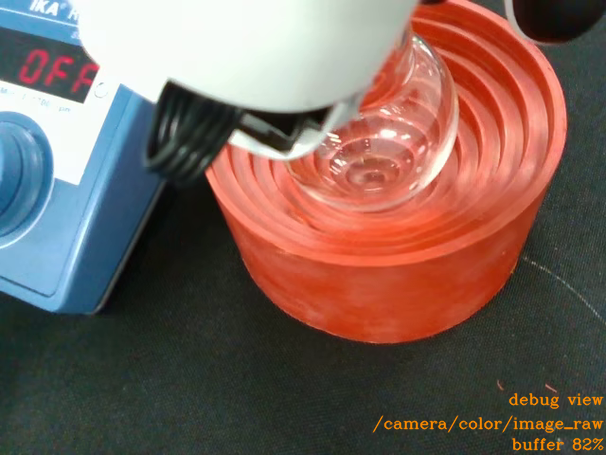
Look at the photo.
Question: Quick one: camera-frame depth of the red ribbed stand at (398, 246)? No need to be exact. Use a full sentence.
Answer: The red ribbed stand at (398, 246) is at a depth of 136 mm.

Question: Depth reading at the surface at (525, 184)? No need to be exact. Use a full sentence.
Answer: The surface at (525, 184) is at a depth of 139 mm.

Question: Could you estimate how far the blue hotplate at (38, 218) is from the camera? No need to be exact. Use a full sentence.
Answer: The blue hotplate at (38, 218) is at a depth of 164 mm.

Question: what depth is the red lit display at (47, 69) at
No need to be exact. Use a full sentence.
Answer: The estimated depth of the red lit display at (47, 69) from the camera is 173 mm.

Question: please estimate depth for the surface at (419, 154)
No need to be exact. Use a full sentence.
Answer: The camera is separated from the surface at (419, 154) by 153 mm.

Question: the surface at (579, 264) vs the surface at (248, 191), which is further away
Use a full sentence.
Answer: Between the surface at (579, 264) and the surface at (248, 191), the object deeper in the scene is the surface at (579, 264).

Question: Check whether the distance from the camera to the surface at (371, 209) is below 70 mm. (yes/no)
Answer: no

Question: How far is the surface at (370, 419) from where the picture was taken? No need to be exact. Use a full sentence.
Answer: The camera is separated from the surface at (370, 419) by 157 mm.

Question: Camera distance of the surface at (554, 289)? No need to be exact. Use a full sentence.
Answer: The surface at (554, 289) has a depth from the camera of 171 mm.

